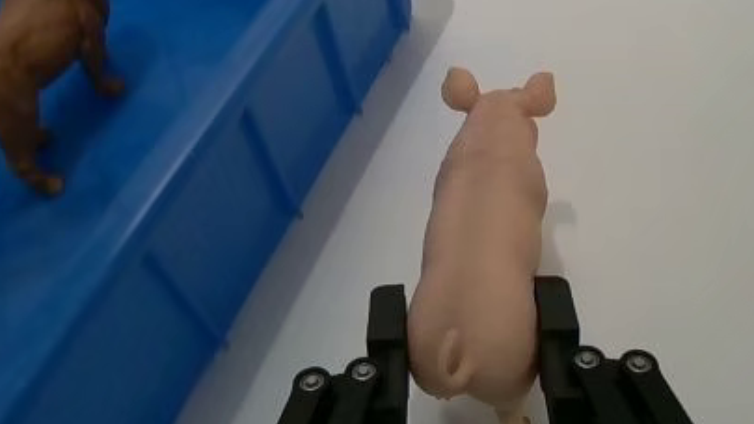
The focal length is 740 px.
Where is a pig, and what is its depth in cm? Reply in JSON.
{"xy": [471, 315], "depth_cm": 15.6}
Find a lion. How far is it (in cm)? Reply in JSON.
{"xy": [49, 25], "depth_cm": 24.5}
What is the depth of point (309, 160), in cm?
24.0
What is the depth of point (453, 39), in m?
0.289
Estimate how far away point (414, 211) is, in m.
0.237
